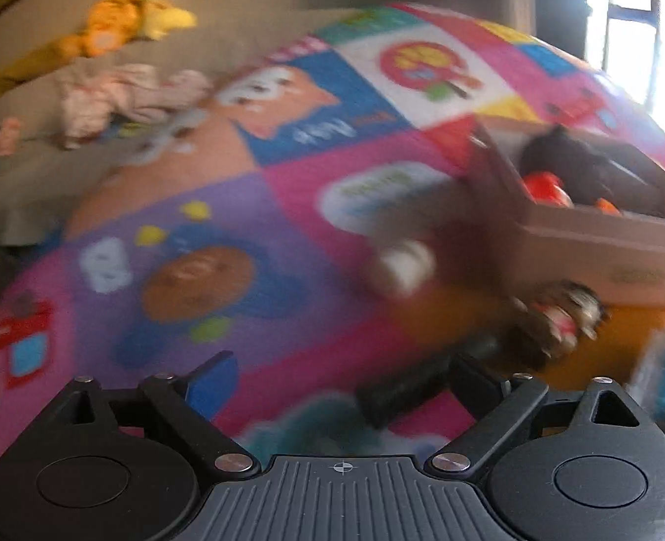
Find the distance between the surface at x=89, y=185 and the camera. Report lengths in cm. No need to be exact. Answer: 67 cm
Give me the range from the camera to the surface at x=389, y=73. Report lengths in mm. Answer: 439 mm
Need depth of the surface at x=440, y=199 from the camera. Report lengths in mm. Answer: 315 mm
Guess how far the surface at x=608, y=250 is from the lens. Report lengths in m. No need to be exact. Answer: 0.17 m
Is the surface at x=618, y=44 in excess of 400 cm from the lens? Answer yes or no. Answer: No
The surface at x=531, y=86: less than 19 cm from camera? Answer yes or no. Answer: No
